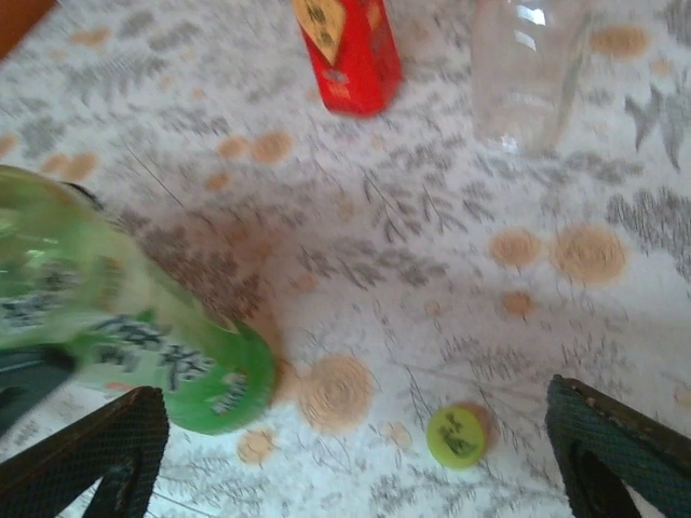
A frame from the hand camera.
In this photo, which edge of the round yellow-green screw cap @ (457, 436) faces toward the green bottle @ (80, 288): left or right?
left

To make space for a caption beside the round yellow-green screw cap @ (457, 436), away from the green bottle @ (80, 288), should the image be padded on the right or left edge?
right

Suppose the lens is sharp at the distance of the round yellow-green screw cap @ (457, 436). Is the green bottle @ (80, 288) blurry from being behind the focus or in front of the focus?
in front of the focus

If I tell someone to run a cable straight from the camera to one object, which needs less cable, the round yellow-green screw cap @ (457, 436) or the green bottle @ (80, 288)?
the green bottle

